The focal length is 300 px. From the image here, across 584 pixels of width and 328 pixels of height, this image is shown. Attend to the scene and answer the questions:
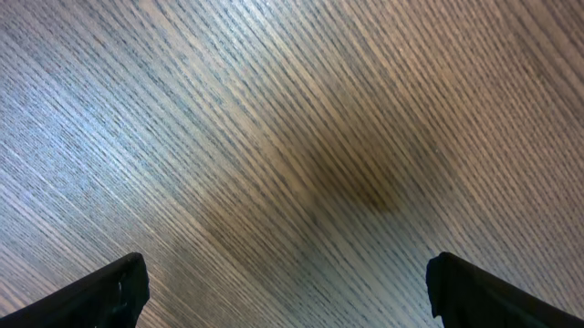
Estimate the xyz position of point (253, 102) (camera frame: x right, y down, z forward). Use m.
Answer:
(-0.015, -0.023, 0.109)

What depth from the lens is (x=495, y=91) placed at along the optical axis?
0.351ft

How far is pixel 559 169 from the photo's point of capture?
11.3 centimetres

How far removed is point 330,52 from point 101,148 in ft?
0.310

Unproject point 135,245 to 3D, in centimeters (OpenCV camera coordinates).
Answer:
(-6.6, 3.4, 12.3)

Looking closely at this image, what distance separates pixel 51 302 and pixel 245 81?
82 millimetres

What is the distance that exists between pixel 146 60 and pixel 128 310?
0.083 m

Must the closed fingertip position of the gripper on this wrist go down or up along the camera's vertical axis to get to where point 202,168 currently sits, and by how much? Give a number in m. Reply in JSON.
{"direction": "up", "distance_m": 0.032}

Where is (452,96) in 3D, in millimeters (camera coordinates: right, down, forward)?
(58, -25, 107)

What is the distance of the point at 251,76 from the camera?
0.352ft

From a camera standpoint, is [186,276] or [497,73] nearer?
[497,73]

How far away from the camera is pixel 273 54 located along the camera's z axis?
4.15 inches

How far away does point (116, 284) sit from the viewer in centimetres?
7.9

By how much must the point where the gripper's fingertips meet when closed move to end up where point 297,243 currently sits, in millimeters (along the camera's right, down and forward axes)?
(3, -1, 26)

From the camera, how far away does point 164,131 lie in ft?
0.369

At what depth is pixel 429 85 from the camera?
0.107 meters

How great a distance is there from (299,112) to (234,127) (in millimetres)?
25

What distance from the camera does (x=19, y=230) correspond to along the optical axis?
123mm

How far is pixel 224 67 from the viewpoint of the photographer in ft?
0.350

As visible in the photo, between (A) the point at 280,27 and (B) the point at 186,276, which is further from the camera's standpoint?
(B) the point at 186,276

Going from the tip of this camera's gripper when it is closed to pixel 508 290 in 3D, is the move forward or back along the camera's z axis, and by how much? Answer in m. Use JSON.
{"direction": "back", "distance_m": 0.027}

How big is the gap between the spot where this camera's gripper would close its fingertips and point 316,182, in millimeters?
35

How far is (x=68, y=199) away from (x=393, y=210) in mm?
131

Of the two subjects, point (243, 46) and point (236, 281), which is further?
point (236, 281)

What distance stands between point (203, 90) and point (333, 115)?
0.049 meters
